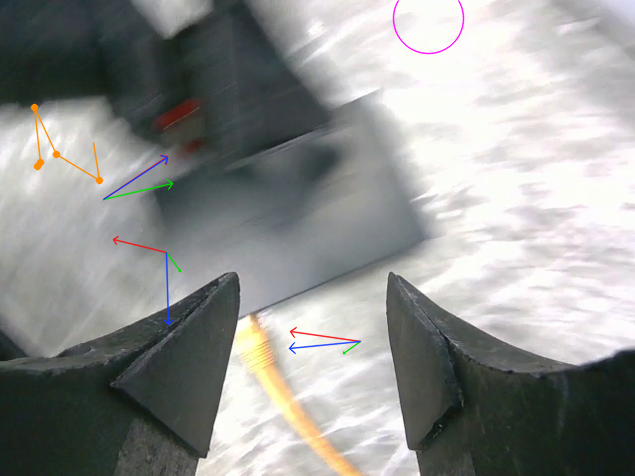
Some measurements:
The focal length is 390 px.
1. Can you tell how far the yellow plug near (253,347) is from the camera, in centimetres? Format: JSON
{"value_cm": 25.8}
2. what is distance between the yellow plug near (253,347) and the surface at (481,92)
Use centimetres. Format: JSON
{"value_cm": 23.4}
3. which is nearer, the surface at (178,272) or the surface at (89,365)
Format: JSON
{"value": "surface at (89,365)"}
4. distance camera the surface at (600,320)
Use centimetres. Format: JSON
{"value_cm": 25.1}
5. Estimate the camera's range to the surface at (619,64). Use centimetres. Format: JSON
{"value_cm": 26.5}
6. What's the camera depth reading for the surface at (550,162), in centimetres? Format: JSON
{"value_cm": 26.2}
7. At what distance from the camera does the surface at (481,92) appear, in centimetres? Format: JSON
{"value_cm": 26.9}
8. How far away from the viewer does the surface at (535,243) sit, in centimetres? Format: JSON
{"value_cm": 25.8}
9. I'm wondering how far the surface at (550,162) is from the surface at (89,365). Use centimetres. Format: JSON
{"value_cm": 28.5}
